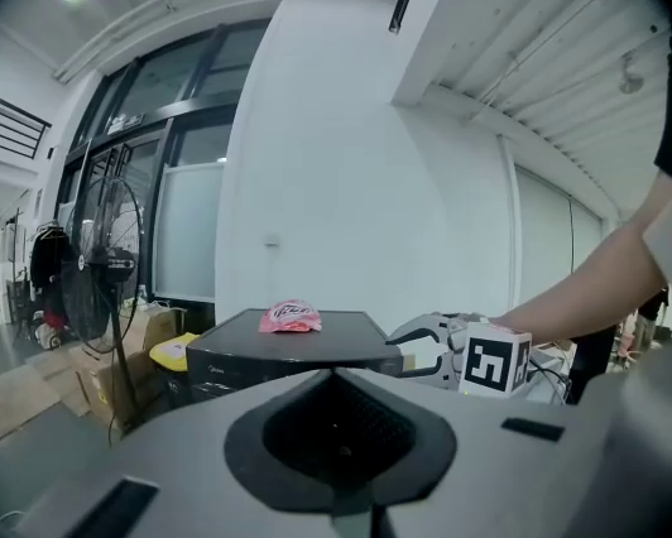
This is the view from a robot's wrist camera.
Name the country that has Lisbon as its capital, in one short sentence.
Lisbon is the capital of Portugal.

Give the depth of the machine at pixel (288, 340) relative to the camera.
53.8cm

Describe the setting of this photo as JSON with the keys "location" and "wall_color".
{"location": "indoors", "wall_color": "white"}

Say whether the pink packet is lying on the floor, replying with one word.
No

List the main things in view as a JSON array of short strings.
["pink packet", "black box-shaped appliance", "standing fan", "cardboard boxes", "robotic gripper", "cube with black-and-white marker", "person's arm", "windows"]

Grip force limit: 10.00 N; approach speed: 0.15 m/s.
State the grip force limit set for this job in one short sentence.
The grip force limit is 10.00 N.

